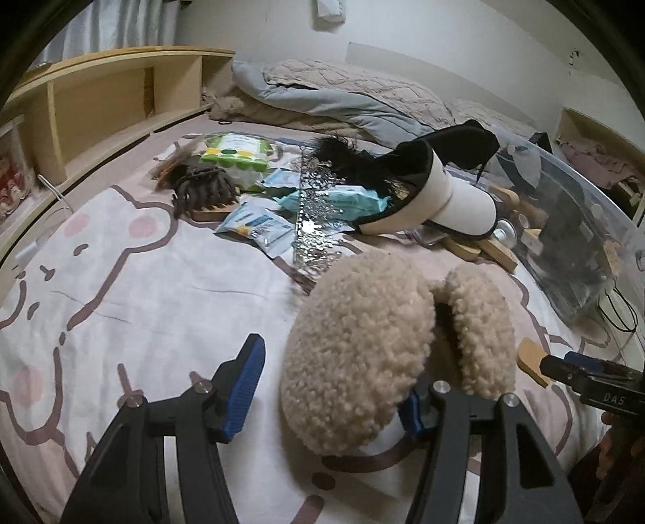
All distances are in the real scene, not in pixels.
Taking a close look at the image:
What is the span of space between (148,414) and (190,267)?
18.3cm

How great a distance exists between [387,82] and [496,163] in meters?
0.535

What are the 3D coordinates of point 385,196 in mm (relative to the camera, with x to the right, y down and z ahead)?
(96, -118, 341)

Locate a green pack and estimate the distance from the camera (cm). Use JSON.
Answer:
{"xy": [234, 153], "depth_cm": 32.9}

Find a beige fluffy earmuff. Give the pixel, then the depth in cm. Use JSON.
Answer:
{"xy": [363, 355], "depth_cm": 8.4}

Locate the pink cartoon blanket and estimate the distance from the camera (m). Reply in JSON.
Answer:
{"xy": [141, 290], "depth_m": 0.185}

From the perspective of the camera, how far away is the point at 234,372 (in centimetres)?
8.8

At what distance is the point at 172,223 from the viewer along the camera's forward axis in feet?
0.865

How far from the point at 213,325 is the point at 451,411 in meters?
0.172

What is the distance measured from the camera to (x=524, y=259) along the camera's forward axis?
0.334 m

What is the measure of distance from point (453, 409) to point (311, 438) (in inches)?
2.39

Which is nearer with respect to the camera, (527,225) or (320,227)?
(320,227)

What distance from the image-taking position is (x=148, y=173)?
0.323m

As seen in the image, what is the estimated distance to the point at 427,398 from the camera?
7.4cm

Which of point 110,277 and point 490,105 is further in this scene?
point 490,105

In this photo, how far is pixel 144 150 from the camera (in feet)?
1.454

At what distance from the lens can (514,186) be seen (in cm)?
37.5

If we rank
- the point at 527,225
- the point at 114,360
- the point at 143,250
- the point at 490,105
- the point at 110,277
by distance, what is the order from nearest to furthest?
the point at 114,360
the point at 110,277
the point at 143,250
the point at 527,225
the point at 490,105

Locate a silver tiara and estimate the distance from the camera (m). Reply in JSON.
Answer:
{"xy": [319, 218], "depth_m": 0.301}

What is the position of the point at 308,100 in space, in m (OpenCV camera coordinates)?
(-0.037, -0.552, 0.635)

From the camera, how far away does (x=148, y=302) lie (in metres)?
0.178

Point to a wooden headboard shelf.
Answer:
[101, 109]
